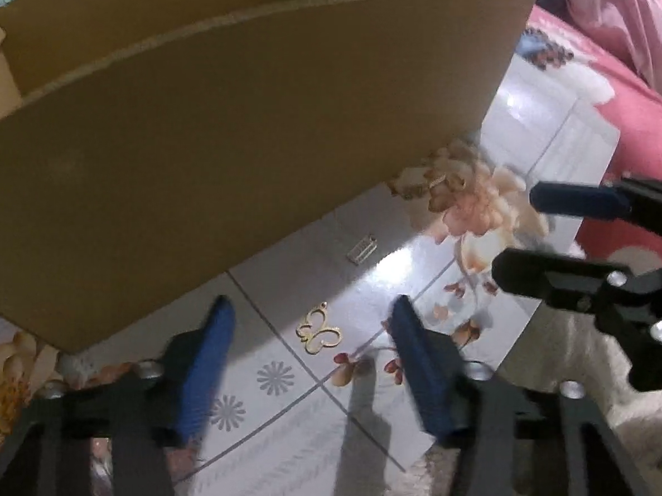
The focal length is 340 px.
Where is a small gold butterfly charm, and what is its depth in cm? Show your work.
Pixel: (320, 327)
Endpoints: (308, 312), (327, 348)
Size in pixels = √((327 - 308)² + (348 - 312)²) = 41 px
Real size ≈ 1.8 cm
Distance = focal length × real size / size in pixels = 340 × 1.8 / 41 = 14.9 cm
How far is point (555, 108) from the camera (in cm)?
23.2
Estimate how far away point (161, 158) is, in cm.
8.3
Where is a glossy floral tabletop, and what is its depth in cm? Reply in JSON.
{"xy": [559, 136], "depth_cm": 21.9}
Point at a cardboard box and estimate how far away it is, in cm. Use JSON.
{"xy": [207, 159], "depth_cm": 9.5}
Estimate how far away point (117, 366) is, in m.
0.123
